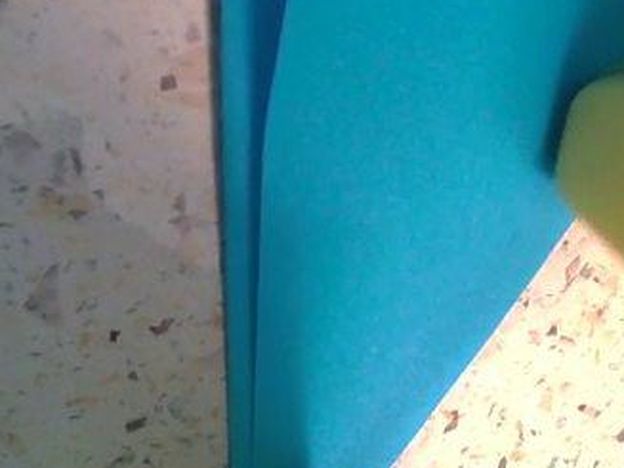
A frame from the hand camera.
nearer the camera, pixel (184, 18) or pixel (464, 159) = Pixel (184, 18).
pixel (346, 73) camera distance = 0.075 m.
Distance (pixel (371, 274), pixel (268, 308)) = 0.013 m.
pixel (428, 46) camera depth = 0.079 m.
